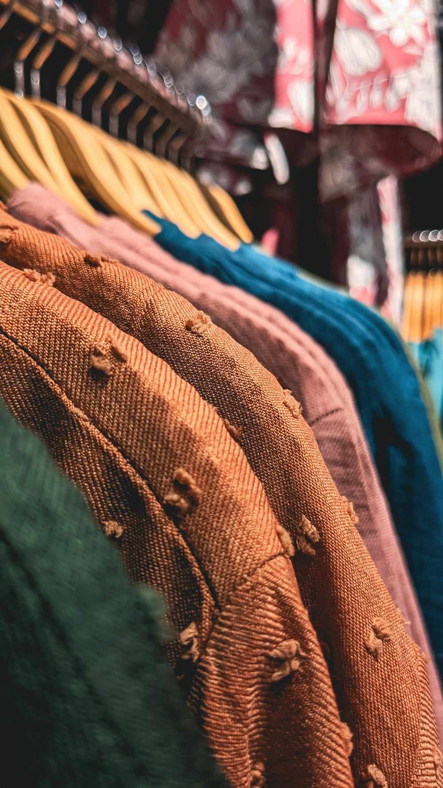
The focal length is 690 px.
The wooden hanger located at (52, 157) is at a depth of 65.1 centimeters.
